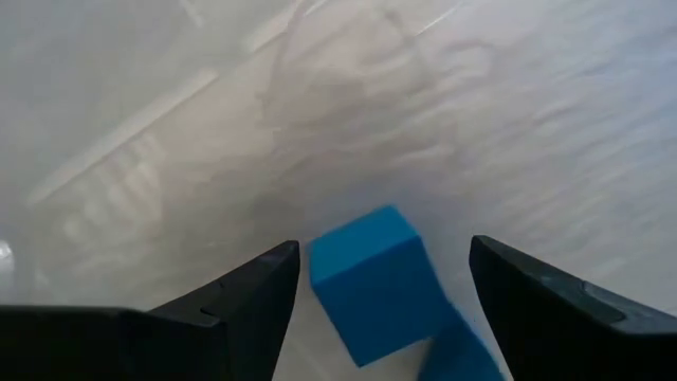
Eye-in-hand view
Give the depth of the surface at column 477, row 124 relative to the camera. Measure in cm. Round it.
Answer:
11 centimeters.
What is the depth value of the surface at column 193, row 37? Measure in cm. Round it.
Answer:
Its depth is about 9 centimeters.
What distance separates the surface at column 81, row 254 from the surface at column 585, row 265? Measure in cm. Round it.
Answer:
17 centimeters
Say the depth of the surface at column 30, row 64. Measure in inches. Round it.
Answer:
Close to 4 inches.
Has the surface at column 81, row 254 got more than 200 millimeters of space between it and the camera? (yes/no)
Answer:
No
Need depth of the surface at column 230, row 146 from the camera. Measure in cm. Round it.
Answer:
It's 10 centimeters away.
